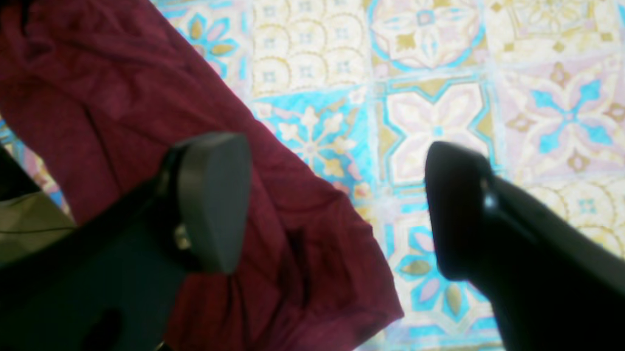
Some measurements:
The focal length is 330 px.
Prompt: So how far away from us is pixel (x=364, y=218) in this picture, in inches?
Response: It's roughly 9.1in from the lens.

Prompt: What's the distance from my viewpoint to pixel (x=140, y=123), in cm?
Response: Close to 26.7cm.

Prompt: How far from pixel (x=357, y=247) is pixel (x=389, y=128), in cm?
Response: My estimate is 8.7cm.

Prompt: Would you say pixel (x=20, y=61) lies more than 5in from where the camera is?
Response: Yes

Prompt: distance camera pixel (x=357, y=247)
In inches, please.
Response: Depth: 8.8in.

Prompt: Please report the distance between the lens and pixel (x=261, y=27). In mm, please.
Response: It's about 267mm away.

